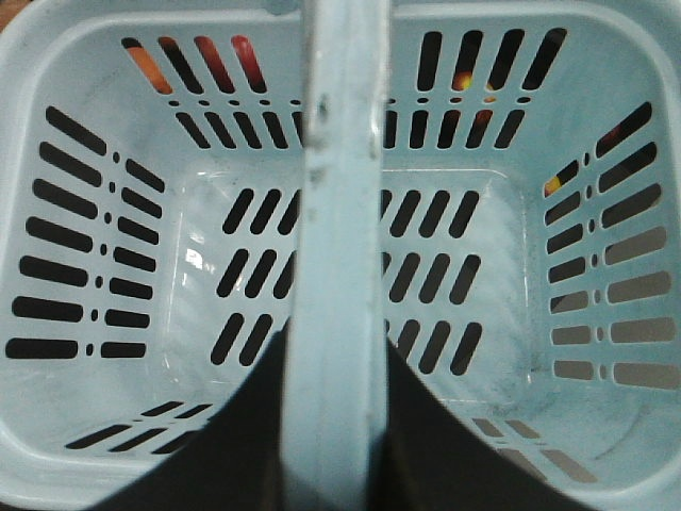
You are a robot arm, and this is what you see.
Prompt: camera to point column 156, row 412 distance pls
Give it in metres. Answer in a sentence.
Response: Along the camera's viewing axis, point column 156, row 412 is 0.278 metres out.

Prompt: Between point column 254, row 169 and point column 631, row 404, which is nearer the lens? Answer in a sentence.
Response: For point column 631, row 404 versus point column 254, row 169, closer to the camera is point column 631, row 404.

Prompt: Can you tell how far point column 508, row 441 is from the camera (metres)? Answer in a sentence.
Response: The camera is separated from point column 508, row 441 by 0.223 metres.

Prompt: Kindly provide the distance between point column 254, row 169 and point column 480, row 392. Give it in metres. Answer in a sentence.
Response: As the crow flies, point column 254, row 169 to point column 480, row 392 is 0.194 metres.

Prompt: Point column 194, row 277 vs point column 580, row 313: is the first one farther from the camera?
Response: yes

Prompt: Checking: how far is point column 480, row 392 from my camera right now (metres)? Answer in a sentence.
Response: Point column 480, row 392 lies at roughly 0.297 metres from the camera.

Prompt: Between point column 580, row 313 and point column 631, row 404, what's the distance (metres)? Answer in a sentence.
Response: Measured point to point, point column 580, row 313 and point column 631, row 404 are 0.059 metres apart.

